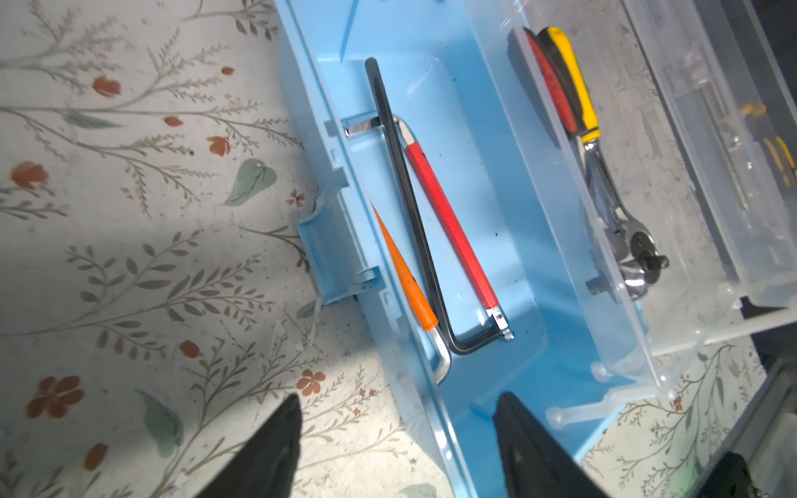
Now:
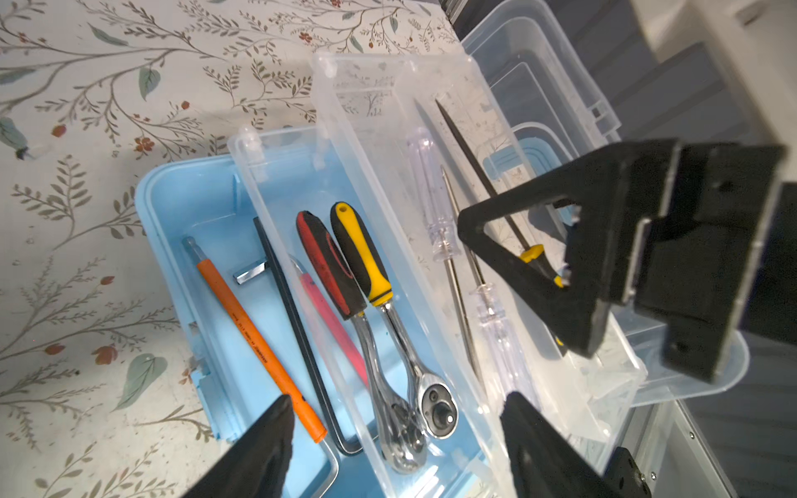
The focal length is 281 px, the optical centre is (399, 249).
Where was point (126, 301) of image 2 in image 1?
[243, 99]
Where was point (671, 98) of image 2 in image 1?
out of view
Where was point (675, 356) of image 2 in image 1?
moved
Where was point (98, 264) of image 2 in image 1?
[221, 51]
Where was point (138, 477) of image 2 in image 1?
[239, 282]
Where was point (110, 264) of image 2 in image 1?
[232, 56]
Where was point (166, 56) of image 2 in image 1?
out of view
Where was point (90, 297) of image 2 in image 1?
[210, 82]
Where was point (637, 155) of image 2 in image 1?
moved
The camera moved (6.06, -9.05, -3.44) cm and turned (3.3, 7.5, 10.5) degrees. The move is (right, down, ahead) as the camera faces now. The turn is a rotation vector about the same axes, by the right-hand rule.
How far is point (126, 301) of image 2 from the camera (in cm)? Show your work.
In image 1: (243, 99)
Lens distortion: small, but non-square pixels can throw off triangulation
Estimated depth ≈ 19.7 cm
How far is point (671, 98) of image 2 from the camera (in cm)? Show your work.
In image 1: out of view, so can't triangulate
Estimated depth ≈ 38.5 cm
